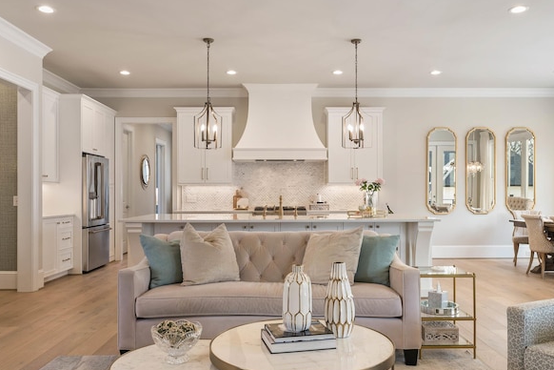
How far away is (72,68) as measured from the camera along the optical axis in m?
6.51

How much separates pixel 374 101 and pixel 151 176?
16.0ft

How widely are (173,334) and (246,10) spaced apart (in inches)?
130

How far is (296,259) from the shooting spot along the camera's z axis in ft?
11.7

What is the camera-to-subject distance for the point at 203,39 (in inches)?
207

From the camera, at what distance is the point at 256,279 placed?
353 centimetres

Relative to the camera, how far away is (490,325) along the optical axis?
12.9 ft

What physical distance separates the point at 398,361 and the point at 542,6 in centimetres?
343

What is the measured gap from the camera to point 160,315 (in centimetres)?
305

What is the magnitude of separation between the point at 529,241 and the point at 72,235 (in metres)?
6.10

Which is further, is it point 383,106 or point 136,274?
point 383,106

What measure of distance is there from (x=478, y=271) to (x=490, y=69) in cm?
281

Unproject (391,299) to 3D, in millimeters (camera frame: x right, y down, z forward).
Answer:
(728, 728, 3003)

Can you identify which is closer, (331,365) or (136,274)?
(331,365)

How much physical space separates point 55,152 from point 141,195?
302 centimetres

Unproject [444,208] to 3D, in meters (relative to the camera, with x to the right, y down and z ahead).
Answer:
(2.78, 0.39, 7.87)

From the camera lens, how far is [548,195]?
786 cm

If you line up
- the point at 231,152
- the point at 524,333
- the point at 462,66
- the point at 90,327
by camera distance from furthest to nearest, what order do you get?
the point at 231,152
the point at 462,66
the point at 90,327
the point at 524,333

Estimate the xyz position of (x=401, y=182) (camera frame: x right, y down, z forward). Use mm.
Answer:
(2062, -40, 7843)

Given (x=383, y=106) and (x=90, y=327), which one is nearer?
(x=90, y=327)

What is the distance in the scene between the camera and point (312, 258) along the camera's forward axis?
335 cm

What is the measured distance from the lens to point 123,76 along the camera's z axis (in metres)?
7.02

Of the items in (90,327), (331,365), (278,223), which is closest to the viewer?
(331,365)
